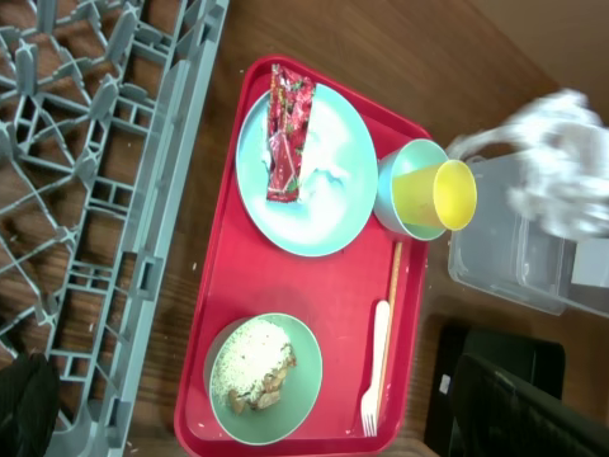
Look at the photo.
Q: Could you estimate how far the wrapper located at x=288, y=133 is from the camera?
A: approx. 41.4 cm
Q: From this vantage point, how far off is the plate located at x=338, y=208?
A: approx. 47.5 cm
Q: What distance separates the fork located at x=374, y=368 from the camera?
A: approx. 49.6 cm
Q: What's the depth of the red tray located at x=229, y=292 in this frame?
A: approx. 41.1 cm
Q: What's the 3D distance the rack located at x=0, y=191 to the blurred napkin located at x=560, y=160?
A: approx. 40.2 cm
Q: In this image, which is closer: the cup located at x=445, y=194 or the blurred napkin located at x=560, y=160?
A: the blurred napkin
